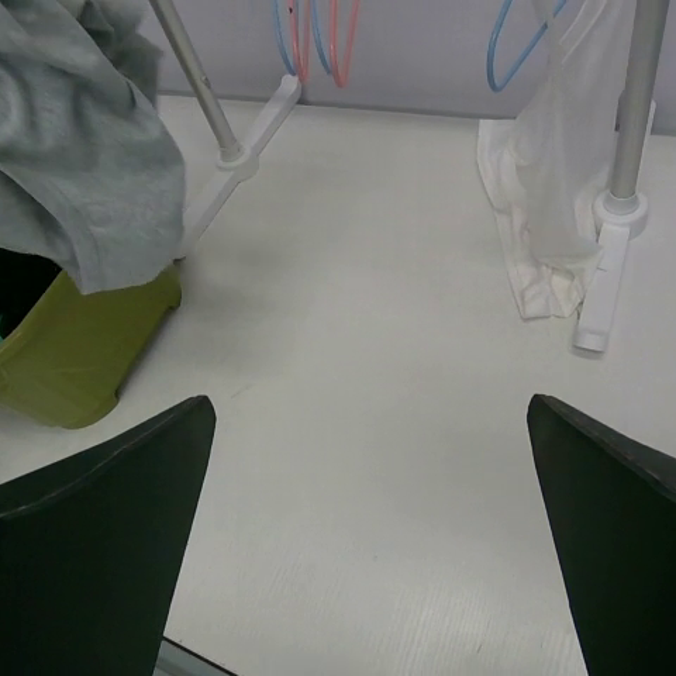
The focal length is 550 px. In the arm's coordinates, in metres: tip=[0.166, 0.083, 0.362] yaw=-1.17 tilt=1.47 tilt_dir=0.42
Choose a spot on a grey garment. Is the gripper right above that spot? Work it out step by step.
Grey garment: pixel (51, 161)
Going straight down, the gripper lands at: (455, 606)
Error right in the image ≈ -0.227 m
Error up in the image ≈ 0.233 m
Image right, in the arm's axes = (cos(yaw), sin(yaw)) = (cos(-1.17), sin(-1.17)) = (0.390, -0.921)
Image up, in the arm's axes = (-sin(yaw), cos(yaw)) = (0.921, 0.390)
Move = error right × image right + error up × image up = -0.227 × (0.390, -0.921) + 0.233 × (0.921, 0.390) = (0.126, 0.300) m
Goal = tip + move = (0.166, 0.083) + (0.126, 0.300) = (0.292, 0.383) m
Length of the move = √(0.126² + 0.300²) = 0.325 m
Lined up (within 0.02 m)? 0.325 ≥ 0.02, so no
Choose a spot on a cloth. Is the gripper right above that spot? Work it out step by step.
Cloth: pixel (545, 161)
Going straight down, the gripper lands at: (455, 606)
Error right in the image ≈ 0.112 m
Error up in the image ≈ 0.313 m
Image right, in the arm's axes = (cos(yaw), sin(yaw)) = (cos(-1.17), sin(-1.17)) = (0.390, -0.921)
Image up, in the arm's axes = (-sin(yaw), cos(yaw)) = (0.921, 0.390)
Move = error right × image right + error up × image up = 0.112 × (0.390, -0.921) + 0.313 × (0.921, 0.390) = (0.332, 0.019) m
Goal = tip + move = (0.166, 0.083) + (0.332, 0.019) = (0.498, 0.102) m
Length of the move = √(0.332² + 0.019²) = 0.333 m
Lined up (within 0.02 m)? 0.333 ≥ 0.02, so no
